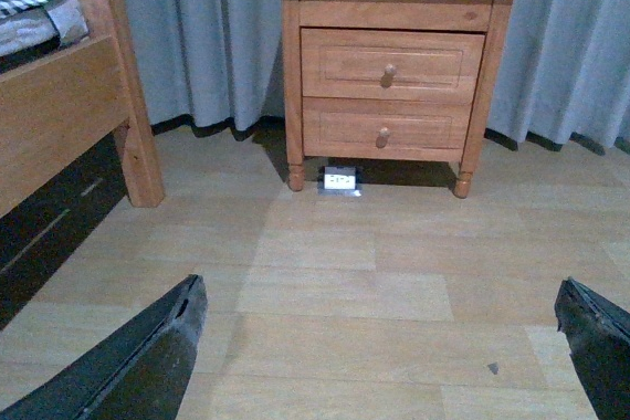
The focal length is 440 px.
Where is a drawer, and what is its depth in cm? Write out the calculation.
Position in the image: (346, 63)
Opposite edges: (301, 61), (478, 69)
Apparent span = √((478 - 301)² + (69 - 61)²) = 177 px
Actual span ≈ 36.3 cm
Depth = focal length · actual span / apparent span = 440 · 36.3 / 177 = 90.2 cm
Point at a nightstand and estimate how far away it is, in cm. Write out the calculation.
Position in the image: (392, 49)
Opposite edges: (284, 74), (494, 83)
Apparent span = √((494 - 284)² + (83 - 74)²) = 210 px
Actual span ≈ 43.5 cm
Depth = focal length · actual span / apparent span = 440 · 43.5 / 210 = 91.1 cm
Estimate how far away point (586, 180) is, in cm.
120.7
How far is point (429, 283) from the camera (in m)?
0.861
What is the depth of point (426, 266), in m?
0.903
